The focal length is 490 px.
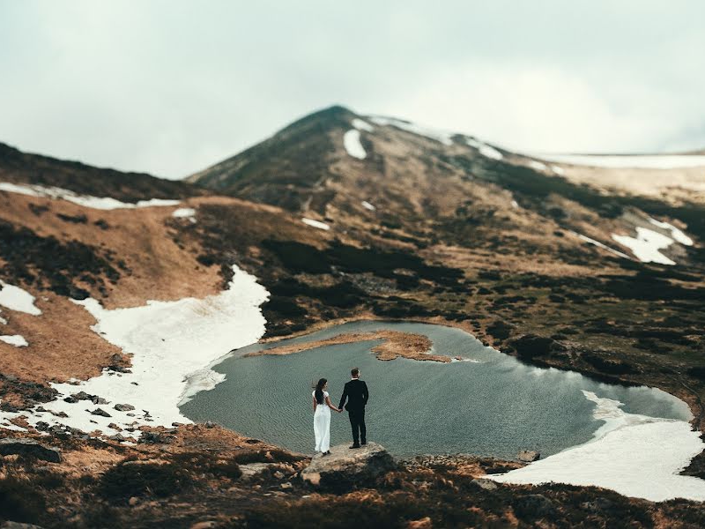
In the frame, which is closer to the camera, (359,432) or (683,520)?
(683,520)

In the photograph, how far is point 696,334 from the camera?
1955 inches

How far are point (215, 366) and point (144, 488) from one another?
31.9 meters

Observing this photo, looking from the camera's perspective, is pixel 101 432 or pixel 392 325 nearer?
pixel 101 432

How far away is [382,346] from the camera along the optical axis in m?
51.5

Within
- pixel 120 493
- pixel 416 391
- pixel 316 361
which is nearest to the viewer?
pixel 120 493

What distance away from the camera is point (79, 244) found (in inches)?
2635

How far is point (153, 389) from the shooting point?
39.4 meters

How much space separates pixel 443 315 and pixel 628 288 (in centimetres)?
3417

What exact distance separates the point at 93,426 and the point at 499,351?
36062mm

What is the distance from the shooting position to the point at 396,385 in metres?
39.3

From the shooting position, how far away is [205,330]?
57.8m

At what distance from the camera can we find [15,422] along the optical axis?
25.5 m

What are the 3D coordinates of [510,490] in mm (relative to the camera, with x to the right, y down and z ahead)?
(6079, 8698, 18779)

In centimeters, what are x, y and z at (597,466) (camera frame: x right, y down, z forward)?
(1172, 971, 2345)

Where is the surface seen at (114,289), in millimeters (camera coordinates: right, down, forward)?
(-29367, 3125, 59932)

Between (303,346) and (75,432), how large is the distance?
28773 millimetres

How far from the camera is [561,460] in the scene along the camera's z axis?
24819 mm

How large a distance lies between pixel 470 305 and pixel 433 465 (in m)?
48.2

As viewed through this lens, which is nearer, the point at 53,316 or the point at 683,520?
the point at 683,520

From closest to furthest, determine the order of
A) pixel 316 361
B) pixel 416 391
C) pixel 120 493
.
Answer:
pixel 120 493
pixel 416 391
pixel 316 361

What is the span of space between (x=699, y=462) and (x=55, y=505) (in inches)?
1053

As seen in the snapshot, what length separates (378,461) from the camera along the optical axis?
18.7 metres
